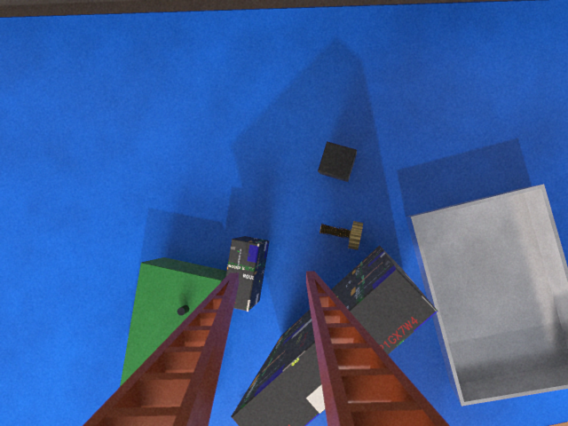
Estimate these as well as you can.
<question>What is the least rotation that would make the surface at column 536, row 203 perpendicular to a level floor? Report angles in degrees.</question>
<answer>0 deg</answer>
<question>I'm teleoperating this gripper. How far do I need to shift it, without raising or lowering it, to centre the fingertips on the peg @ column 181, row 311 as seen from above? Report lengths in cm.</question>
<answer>11.8 cm</answer>
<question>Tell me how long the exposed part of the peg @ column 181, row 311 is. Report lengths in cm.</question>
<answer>0.9 cm</answer>
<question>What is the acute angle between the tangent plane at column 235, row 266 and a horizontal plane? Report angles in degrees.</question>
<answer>0 deg</answer>
